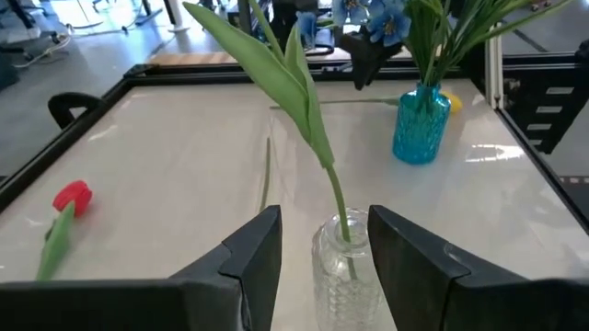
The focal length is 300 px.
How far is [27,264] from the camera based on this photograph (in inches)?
13.32

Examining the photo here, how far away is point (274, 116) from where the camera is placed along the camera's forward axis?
0.534m

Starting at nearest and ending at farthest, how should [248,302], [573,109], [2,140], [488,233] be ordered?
[248,302] < [488,233] < [573,109] < [2,140]

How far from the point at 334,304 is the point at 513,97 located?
2.000ft

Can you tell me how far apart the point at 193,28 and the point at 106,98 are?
322.5cm

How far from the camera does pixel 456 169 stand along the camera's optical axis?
404 millimetres

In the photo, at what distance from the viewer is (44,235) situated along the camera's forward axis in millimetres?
367

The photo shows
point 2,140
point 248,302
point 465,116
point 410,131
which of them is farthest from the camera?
point 2,140

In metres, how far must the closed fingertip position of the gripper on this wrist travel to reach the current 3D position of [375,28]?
0.205

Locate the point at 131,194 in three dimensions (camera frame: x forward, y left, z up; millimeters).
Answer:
(412, 231, -36)

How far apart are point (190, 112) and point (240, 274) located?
55.3 centimetres

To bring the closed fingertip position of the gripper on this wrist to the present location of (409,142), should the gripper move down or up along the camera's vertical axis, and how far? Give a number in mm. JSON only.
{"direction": "up", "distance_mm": 55}

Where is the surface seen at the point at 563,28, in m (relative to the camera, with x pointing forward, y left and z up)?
(2.614, -2.352, 1.242)

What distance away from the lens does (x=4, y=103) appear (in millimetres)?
2290

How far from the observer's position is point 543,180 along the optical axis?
1.246 ft

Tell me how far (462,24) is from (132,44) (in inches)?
141.08

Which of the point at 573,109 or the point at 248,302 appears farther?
the point at 573,109

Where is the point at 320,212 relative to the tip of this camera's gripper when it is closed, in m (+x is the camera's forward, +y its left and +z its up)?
(0.258, -0.018, -0.036)

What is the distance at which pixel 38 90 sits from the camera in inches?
95.69

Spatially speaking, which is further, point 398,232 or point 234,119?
point 234,119

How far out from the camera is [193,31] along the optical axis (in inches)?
129.24

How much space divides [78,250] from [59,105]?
1.177ft

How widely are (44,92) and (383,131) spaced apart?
2.965 meters

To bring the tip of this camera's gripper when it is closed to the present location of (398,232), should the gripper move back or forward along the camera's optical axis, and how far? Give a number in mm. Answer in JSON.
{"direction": "back", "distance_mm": 28}

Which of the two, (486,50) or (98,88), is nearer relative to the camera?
(486,50)

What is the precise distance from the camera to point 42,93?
2.383m

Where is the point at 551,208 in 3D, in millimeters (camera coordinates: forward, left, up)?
(348, -300, -47)
